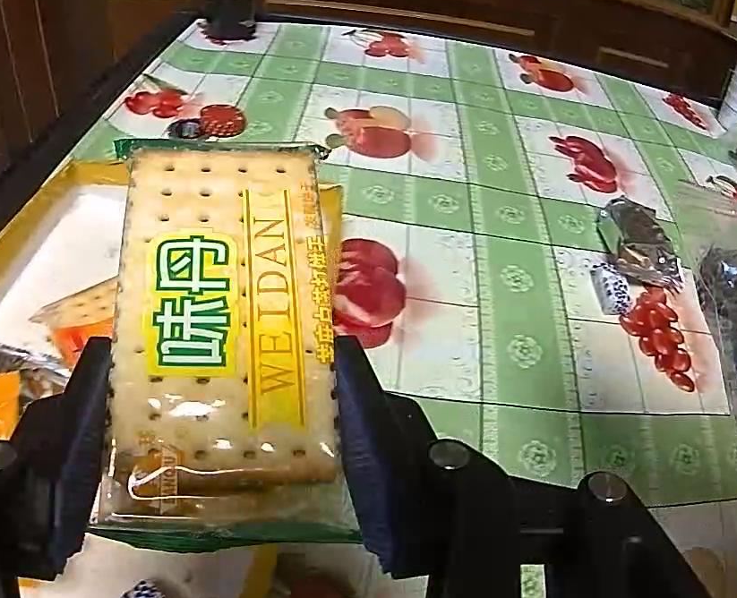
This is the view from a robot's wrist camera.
the spot at pixel x=620, y=259 camera depth (mm): 353
farther of the spot at pixel x=362, y=515 and the spot at pixel x=153, y=173: spot at pixel x=153, y=173
viewer distance to the spot at pixel x=446, y=208 (mm): 396
the spot at pixel x=283, y=251 observed depth (mm): 122
the spot at pixel x=486, y=21 z distance from camera (mm): 1194
lens-to-spot at pixel x=175, y=522 distance (mm): 94
